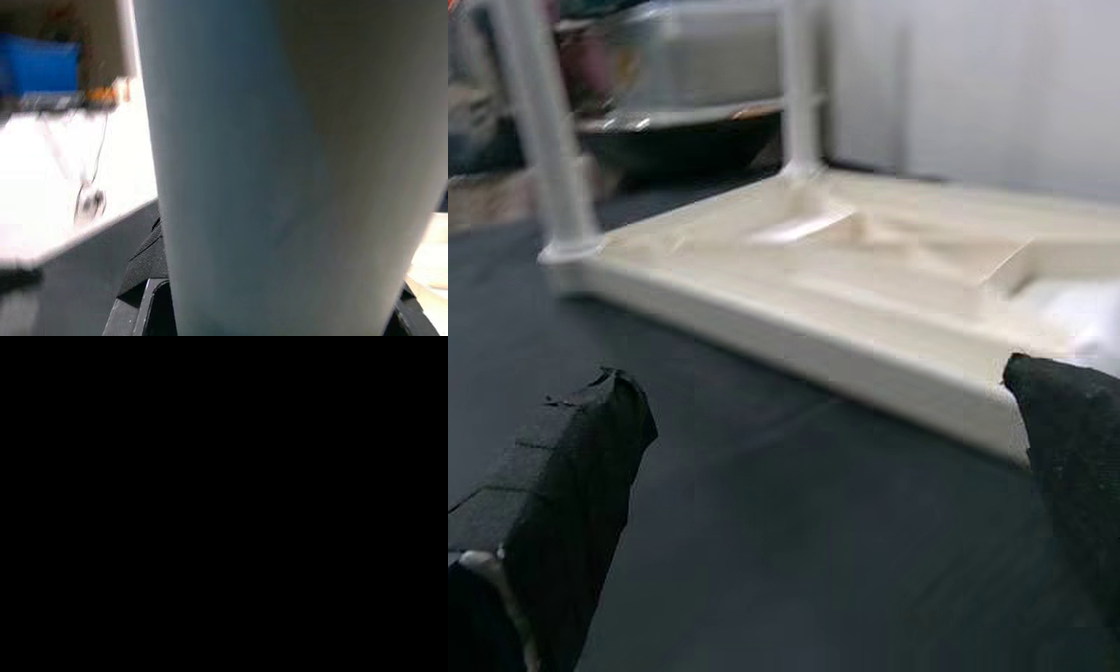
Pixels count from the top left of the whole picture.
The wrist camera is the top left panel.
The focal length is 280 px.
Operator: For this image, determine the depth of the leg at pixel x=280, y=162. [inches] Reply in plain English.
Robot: About 1.7 in from the camera.
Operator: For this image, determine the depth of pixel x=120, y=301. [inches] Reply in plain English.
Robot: About 2.5 in from the camera.
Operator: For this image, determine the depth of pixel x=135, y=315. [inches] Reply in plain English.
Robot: About 2.5 in from the camera.
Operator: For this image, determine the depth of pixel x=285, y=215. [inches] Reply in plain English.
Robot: About 1.9 in from the camera.
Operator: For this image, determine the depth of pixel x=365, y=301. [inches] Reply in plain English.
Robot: About 2.2 in from the camera.
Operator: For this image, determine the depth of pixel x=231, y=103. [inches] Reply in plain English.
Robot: About 1.6 in from the camera.
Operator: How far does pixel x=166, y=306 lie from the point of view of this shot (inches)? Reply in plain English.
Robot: I'd say 2.6 in.
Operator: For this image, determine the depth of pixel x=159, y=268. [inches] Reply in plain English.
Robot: Maybe 2.7 in.
